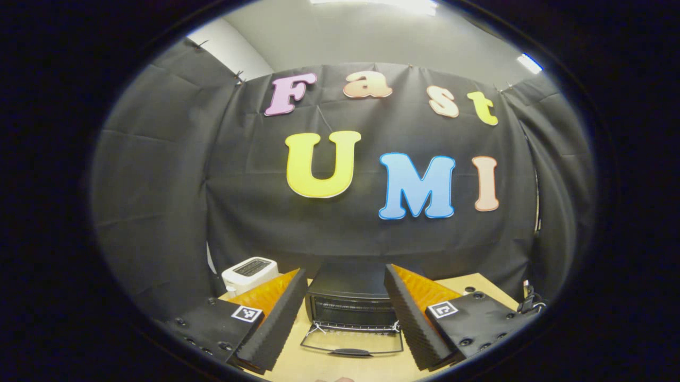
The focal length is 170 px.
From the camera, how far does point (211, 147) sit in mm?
757

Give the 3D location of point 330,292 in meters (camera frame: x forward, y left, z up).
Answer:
(0.365, 0.024, -0.279)

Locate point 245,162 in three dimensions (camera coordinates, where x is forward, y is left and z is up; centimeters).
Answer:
(75.2, 47.9, 19.3)

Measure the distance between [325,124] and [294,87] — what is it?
14.65 inches

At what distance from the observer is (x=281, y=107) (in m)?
0.75

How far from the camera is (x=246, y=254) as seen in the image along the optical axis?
2.519 feet

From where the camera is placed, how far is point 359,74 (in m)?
0.68

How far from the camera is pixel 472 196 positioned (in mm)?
641

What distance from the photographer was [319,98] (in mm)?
714

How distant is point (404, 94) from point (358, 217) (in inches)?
28.58

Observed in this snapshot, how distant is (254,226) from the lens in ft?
2.46

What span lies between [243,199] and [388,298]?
2.566 feet

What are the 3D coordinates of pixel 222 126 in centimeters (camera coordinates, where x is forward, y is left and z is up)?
(78.3, 72.7, 48.7)

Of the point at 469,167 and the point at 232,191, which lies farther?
the point at 232,191

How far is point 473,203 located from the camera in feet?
2.10

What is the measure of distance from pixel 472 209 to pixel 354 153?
2.123 feet

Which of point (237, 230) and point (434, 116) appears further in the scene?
point (237, 230)

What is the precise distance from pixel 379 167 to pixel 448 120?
1.587ft

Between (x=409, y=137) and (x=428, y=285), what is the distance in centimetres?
73.0

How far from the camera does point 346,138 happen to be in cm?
69.1
